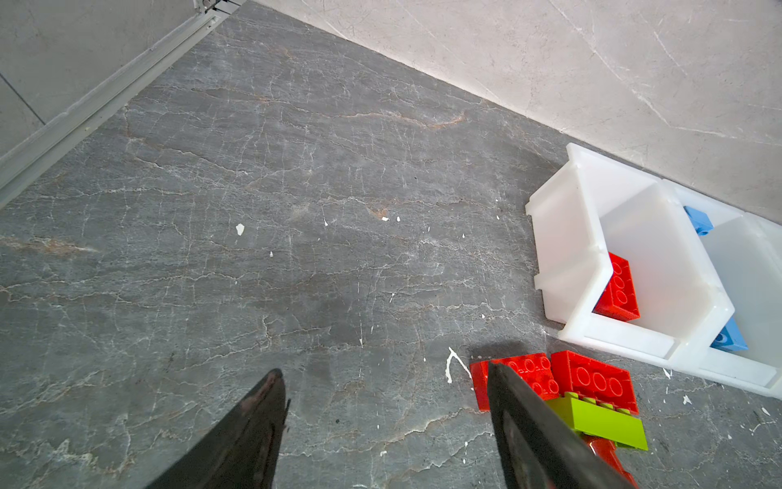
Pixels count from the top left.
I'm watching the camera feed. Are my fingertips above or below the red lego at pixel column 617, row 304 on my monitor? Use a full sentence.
The fingertips appear below the red lego at pixel column 617, row 304 in the 2D image.
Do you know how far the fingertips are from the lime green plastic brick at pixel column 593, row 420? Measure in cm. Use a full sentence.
The distance from the fingertips to the lime green plastic brick at pixel column 593, row 420 is 20 cm.
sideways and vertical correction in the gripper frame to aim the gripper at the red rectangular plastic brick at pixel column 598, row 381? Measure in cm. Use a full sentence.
The in-plane displacement from the gripper axis to the red rectangular plastic brick at pixel column 598, row 381 amounts to 18 cm to the right and 12 cm down.
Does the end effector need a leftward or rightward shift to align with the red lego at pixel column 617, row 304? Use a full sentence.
In this image, the red lego at pixel column 617, row 304 sits on the gripper's right.
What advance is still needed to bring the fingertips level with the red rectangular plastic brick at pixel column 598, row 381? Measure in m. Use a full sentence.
Moving straight along its axis, the tool tip reaches the level of the red rectangular plastic brick at pixel column 598, row 381 after 0.09 m.
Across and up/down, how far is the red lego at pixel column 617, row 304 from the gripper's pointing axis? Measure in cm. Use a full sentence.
In gripper coordinates, pointing the fingers straight at the red lego at pixel column 617, row 304 calls for a shift of 23 cm to the right and 10 cm down.
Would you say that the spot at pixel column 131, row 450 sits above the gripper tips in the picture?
No.
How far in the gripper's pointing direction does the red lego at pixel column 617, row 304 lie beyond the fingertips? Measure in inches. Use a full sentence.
In the pointing direction, the distance still to close between the jaws and the red lego at pixel column 617, row 304 is 6 in.
